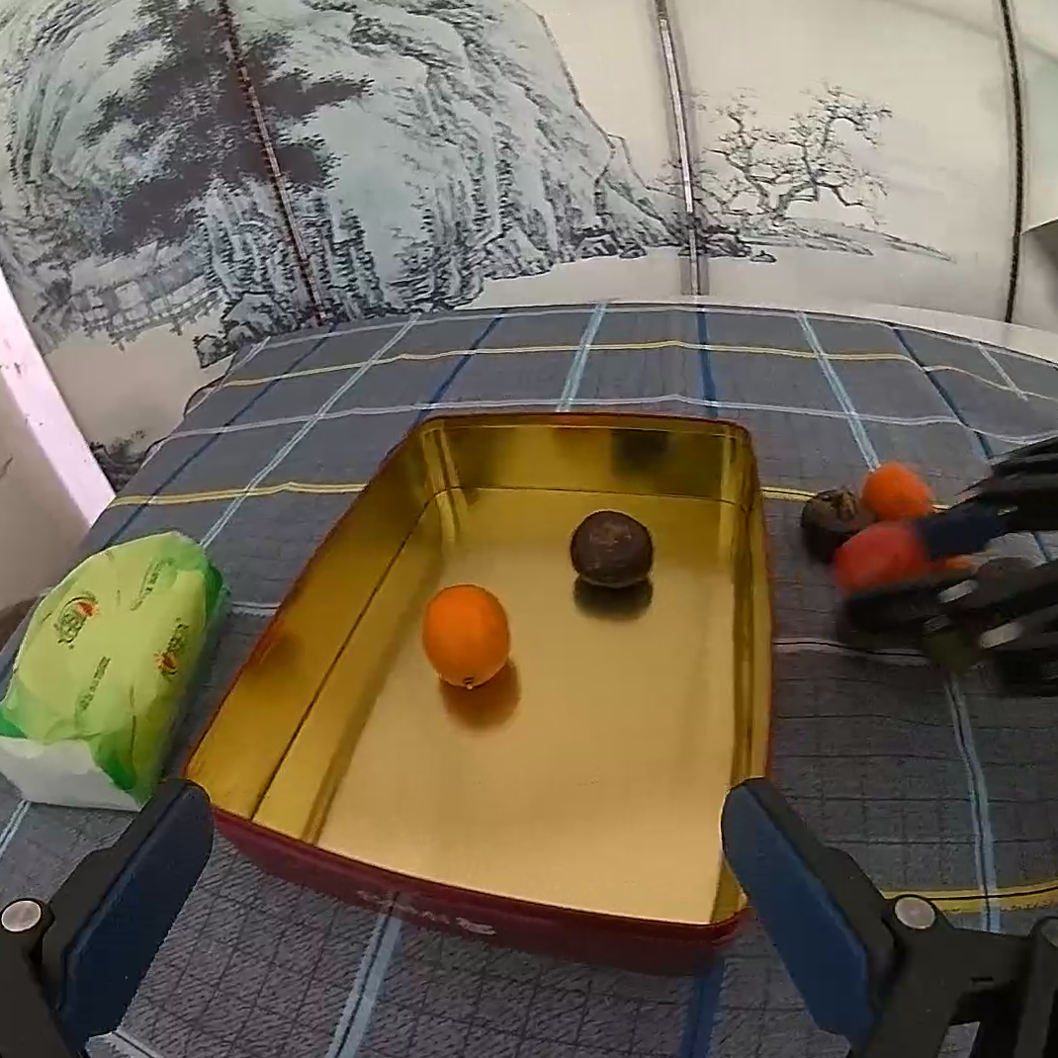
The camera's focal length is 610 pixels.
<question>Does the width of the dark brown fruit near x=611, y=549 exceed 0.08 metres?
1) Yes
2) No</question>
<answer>2)</answer>
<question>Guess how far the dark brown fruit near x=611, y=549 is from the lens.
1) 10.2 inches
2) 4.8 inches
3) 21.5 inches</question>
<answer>1)</answer>
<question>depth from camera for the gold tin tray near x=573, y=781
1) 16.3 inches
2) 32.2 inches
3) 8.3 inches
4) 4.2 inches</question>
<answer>3)</answer>
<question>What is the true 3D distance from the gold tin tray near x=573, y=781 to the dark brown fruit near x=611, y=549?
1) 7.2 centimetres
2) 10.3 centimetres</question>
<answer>2)</answer>
